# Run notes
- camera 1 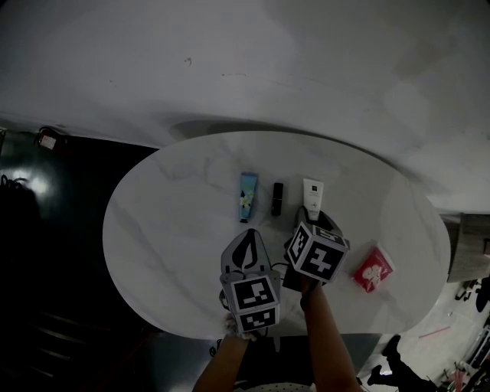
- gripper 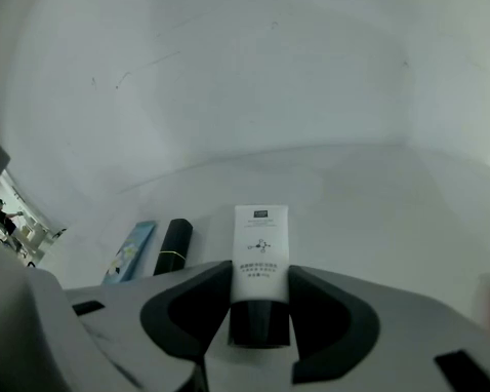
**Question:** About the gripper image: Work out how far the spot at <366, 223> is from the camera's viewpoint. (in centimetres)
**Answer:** 11.2 cm

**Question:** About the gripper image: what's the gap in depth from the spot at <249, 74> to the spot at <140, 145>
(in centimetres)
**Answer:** 9.6 cm

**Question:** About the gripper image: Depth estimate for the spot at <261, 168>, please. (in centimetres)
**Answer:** 20.6 cm

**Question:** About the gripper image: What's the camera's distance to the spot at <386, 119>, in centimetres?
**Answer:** 15.3 cm

